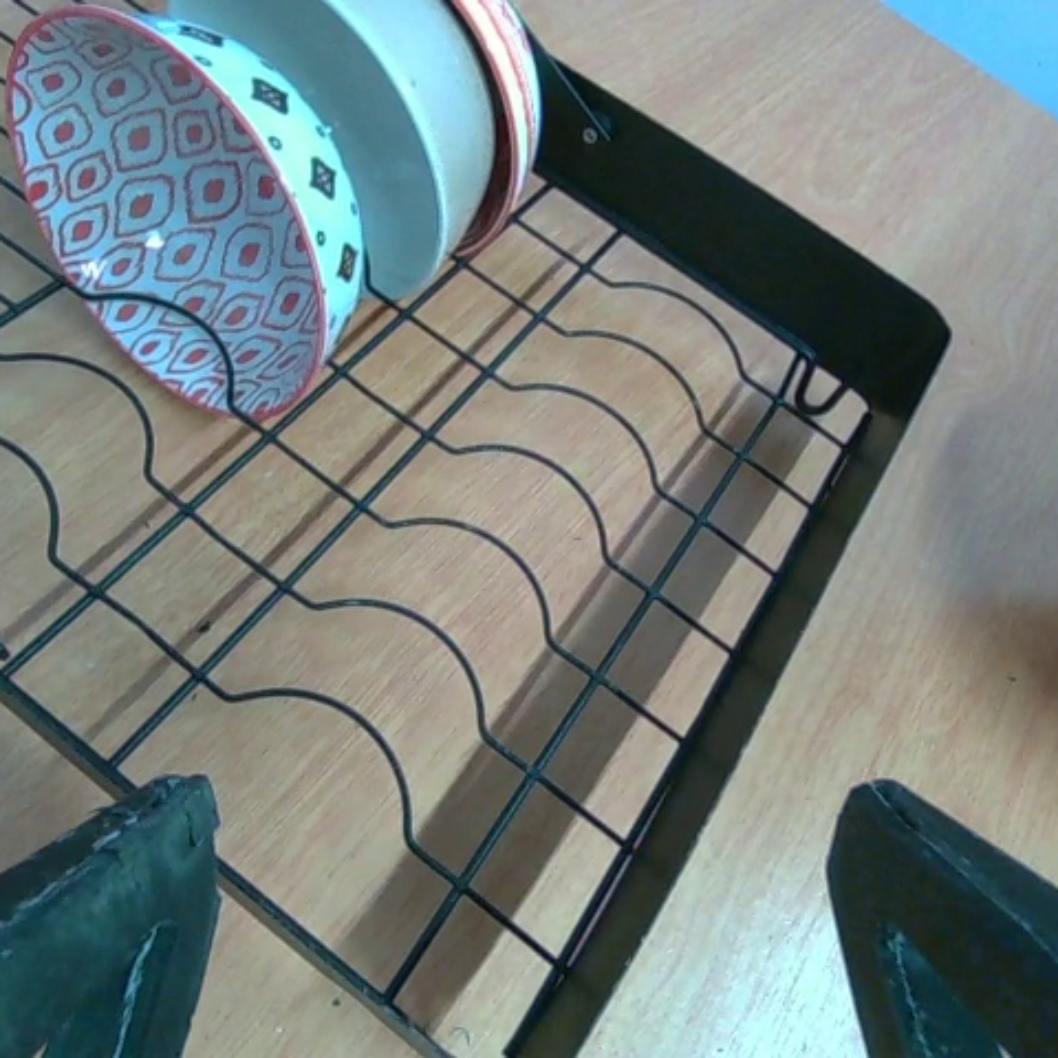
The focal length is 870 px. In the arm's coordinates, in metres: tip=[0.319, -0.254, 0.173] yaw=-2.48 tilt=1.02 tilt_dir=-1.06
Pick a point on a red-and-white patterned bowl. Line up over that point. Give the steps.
Red-and-white patterned bowl: at (499, 34)
Where the gripper would land: (387, 952)
Error right in the picture ≈ 0.002 m
Error up in the picture ≈ 0.245 m
Picture right, in the arm's axes = (cos(yaw), sin(yaw)) = (cos(-2.48), sin(-2.48)) = (-0.789, -0.614)
Picture up, in the arm's axes = (-sin(yaw), cos(yaw)) = (0.614, -0.789)
Move = error right * picture right + error up * picture up = 0.002 * (-0.789, -0.614) + 0.245 * (0.614, -0.789) = (0.149, -0.195) m
Goal = tip + move = (0.319, -0.254) + (0.149, -0.195) = (0.468, -0.449) m
Length of the move = sqrt(0.149^2 + (-0.195)^2) = 0.245 m
Lined up to begin with (within 0.02 m)? 0.245 >= 0.02, so no
